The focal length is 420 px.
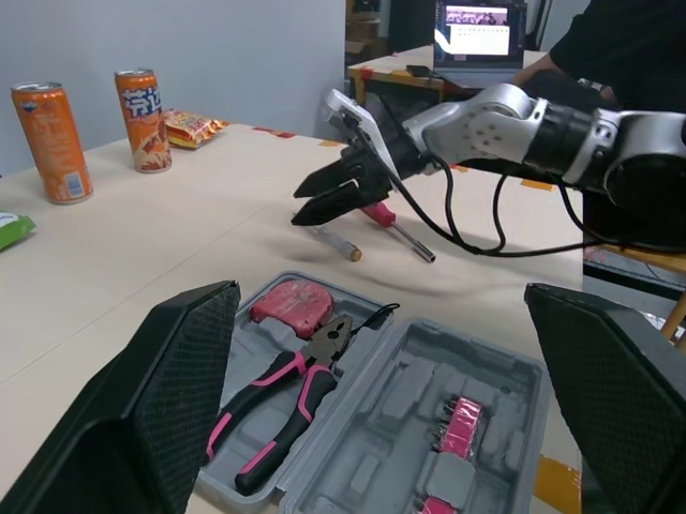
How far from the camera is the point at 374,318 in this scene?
1.199 ft

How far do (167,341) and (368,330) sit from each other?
0.958ft

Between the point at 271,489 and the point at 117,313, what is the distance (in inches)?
8.81

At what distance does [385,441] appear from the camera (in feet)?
0.896

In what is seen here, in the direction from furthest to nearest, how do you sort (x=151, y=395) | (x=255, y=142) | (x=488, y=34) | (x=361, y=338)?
(x=488, y=34) > (x=255, y=142) > (x=361, y=338) > (x=151, y=395)

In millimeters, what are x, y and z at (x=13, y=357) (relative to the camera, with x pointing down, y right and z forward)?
(77, -263, 320)

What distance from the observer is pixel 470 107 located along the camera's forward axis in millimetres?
364

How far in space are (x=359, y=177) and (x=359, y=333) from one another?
145mm

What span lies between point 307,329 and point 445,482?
0.511 ft

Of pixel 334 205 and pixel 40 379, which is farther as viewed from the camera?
pixel 334 205

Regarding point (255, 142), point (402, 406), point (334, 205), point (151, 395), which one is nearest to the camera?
point (151, 395)

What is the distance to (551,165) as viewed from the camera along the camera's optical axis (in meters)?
0.355

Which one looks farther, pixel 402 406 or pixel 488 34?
pixel 488 34

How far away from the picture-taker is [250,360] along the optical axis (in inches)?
12.64

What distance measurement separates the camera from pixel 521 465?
0.874ft

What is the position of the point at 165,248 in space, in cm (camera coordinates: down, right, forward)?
(-1.0, -20.5, 46.1)

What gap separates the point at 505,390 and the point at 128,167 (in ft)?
2.029

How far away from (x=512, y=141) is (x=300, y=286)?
0.736 feet

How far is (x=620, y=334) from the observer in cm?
7.0

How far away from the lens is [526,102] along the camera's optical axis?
0.348 metres

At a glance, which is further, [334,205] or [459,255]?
[459,255]

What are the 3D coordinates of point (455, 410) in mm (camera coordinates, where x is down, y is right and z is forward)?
(107, 73, 292)

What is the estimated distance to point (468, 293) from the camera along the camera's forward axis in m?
0.424
